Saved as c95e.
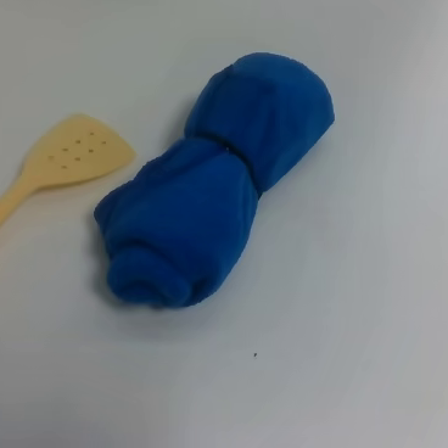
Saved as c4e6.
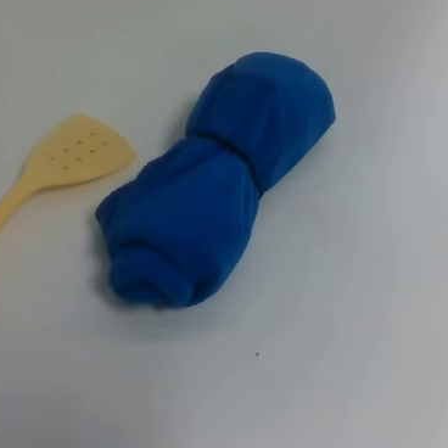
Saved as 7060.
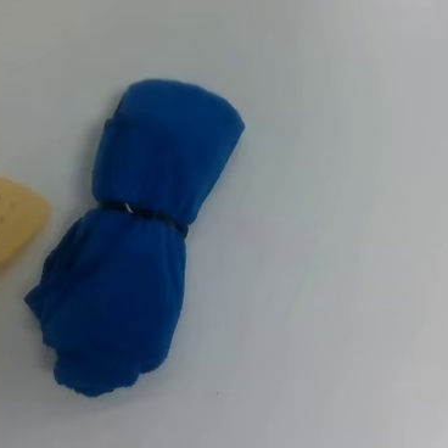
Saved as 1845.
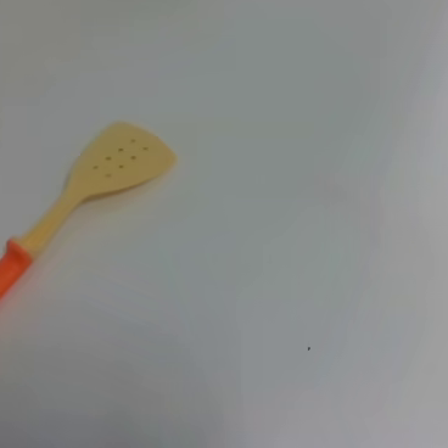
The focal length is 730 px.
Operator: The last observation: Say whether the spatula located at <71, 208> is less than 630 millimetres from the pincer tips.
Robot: yep
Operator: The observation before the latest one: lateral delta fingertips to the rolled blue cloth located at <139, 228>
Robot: left 51 millimetres
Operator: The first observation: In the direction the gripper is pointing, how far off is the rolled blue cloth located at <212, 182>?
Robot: 238 millimetres
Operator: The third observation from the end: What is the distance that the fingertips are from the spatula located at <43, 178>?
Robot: 316 millimetres
